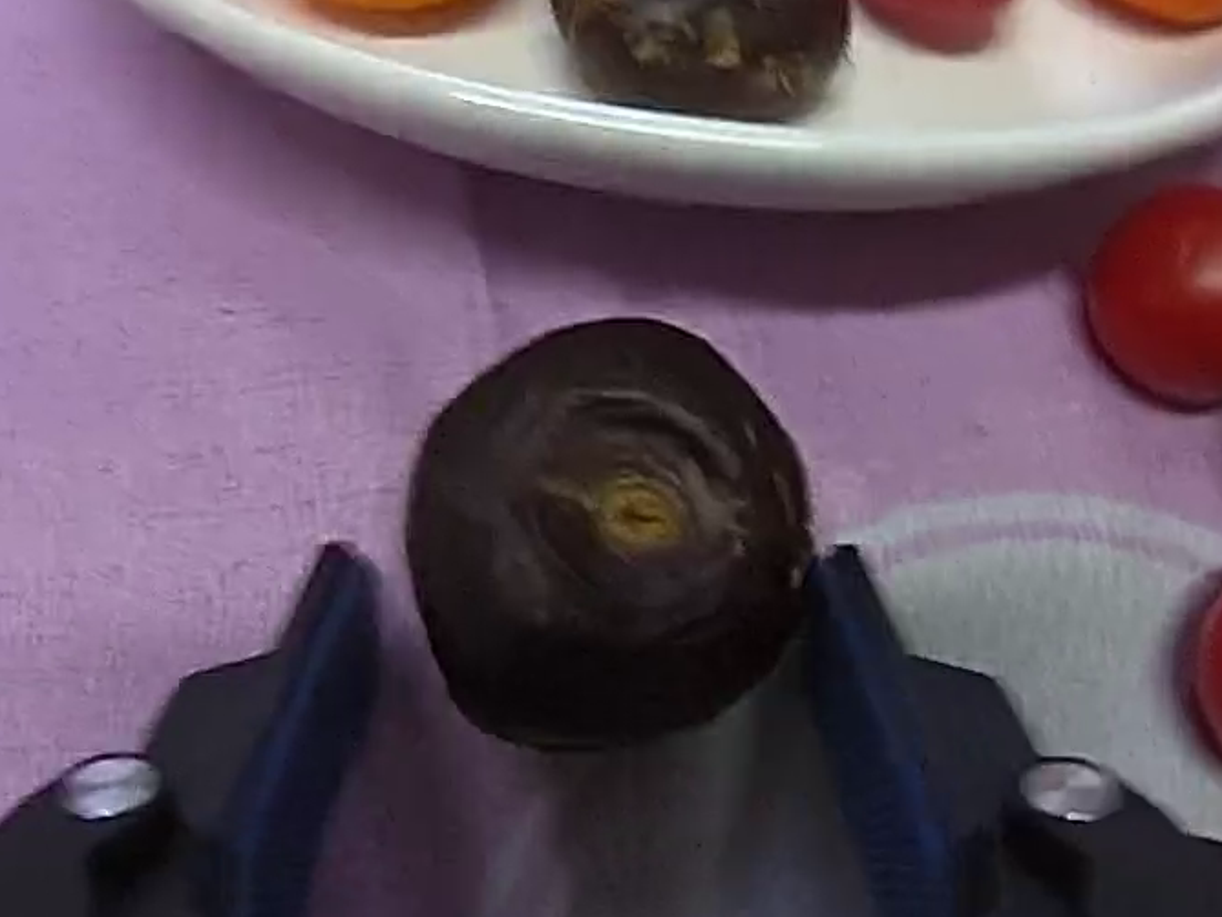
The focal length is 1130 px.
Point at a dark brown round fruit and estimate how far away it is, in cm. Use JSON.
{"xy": [607, 495], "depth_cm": 11.0}
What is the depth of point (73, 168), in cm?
15.9
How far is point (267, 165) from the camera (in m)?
0.160
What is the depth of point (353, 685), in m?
0.105
